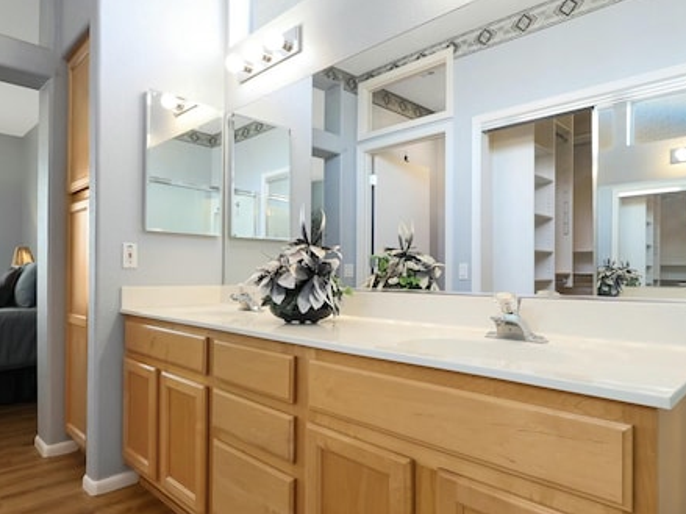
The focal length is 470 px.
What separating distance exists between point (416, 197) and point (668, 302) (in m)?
0.83

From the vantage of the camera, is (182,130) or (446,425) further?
(182,130)

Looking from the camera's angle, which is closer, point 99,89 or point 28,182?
point 99,89

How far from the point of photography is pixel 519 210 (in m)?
1.59

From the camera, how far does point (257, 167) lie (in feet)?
8.08

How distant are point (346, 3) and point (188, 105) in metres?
0.94

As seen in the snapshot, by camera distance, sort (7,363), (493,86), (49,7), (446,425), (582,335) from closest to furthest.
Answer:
(446,425), (582,335), (493,86), (49,7), (7,363)

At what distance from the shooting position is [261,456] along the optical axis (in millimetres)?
1404

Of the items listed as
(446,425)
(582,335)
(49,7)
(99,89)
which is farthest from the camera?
(49,7)

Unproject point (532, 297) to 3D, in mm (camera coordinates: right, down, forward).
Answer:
(570, 127, 1496)

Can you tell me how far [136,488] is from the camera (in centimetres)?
210

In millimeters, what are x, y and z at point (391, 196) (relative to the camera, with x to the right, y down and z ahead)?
(181, -236, 1878)

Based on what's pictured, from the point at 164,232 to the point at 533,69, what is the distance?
1.71m

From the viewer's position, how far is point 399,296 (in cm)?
181

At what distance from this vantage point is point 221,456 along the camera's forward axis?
1546mm

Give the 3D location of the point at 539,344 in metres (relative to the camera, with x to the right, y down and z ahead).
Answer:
(0.53, 0.24, 1.32)

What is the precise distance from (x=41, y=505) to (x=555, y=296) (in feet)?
7.27

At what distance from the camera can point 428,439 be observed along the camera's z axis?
102cm

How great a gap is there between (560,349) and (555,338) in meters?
0.16

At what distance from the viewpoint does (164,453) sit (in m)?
1.82

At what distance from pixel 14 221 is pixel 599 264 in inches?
261

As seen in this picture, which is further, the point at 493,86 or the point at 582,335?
the point at 493,86

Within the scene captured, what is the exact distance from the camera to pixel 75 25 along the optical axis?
7.57 ft
